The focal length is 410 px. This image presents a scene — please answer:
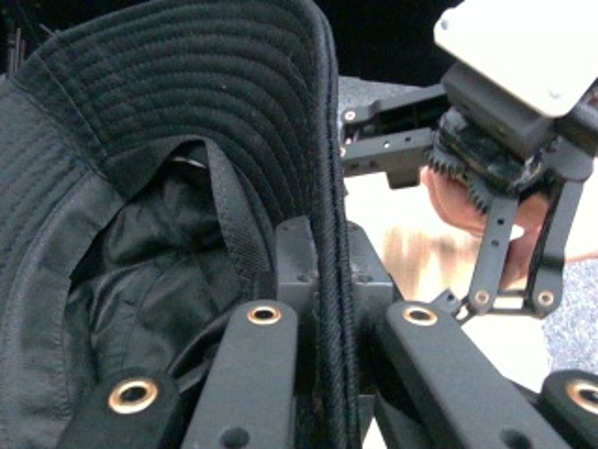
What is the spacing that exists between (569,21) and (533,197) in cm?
7.3

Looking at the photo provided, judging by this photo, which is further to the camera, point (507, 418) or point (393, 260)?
point (393, 260)

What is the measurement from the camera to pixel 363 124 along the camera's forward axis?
0.22m

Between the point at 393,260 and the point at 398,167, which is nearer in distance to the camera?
the point at 398,167

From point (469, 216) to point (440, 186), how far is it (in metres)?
0.02

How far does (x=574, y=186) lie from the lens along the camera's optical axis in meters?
0.17

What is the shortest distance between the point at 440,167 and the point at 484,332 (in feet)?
0.44

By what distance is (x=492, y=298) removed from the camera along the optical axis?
6.51 inches

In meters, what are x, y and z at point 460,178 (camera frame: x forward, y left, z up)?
(0.196, -0.077, 0.022)

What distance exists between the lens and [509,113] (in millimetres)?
156

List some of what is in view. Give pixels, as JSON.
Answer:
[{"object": "stitched brim", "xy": [193, 103]}]

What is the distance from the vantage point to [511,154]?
0.17 m

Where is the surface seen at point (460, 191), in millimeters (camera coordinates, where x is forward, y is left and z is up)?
(214, -84, 17)

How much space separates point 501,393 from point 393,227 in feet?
0.89

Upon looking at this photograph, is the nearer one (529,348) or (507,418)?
(507,418)

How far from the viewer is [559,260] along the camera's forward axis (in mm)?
163

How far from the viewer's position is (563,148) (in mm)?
174

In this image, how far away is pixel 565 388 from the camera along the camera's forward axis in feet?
0.18
